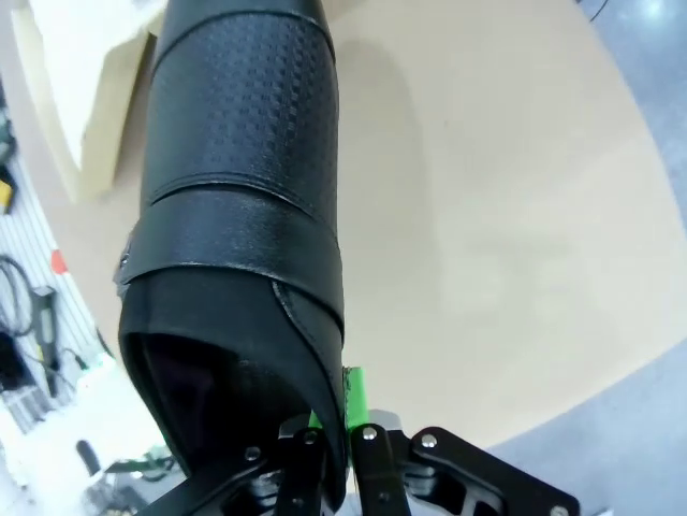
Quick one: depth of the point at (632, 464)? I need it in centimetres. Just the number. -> 116
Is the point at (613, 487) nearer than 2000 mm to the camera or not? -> Yes.
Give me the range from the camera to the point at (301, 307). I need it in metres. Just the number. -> 0.09
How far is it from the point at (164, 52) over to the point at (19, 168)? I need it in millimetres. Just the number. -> 738
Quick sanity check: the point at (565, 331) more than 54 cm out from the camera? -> No.
